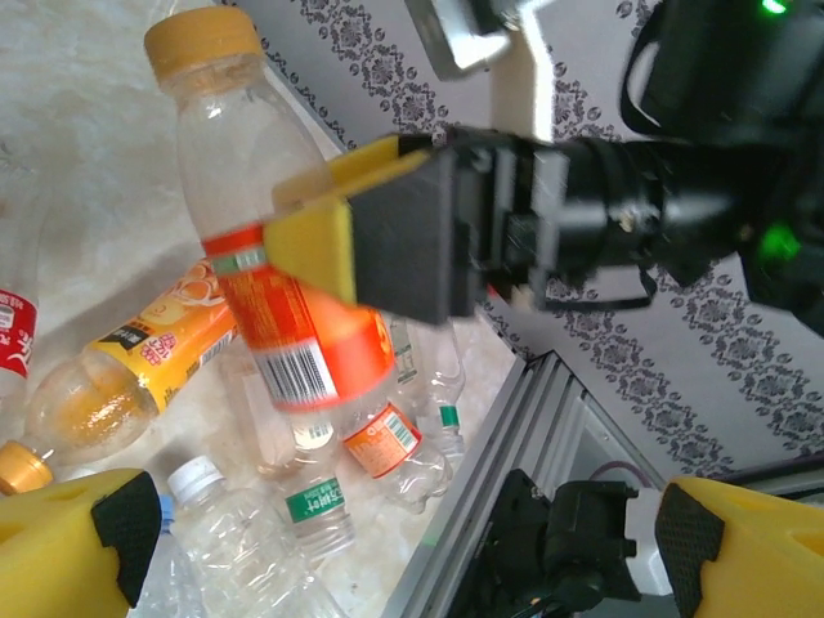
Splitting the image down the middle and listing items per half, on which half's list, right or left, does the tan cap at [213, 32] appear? left
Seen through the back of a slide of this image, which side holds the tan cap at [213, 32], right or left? right
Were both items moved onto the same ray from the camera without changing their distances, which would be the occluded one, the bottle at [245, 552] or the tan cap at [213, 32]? the bottle
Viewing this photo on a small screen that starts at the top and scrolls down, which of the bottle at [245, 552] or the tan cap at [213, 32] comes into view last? the bottle
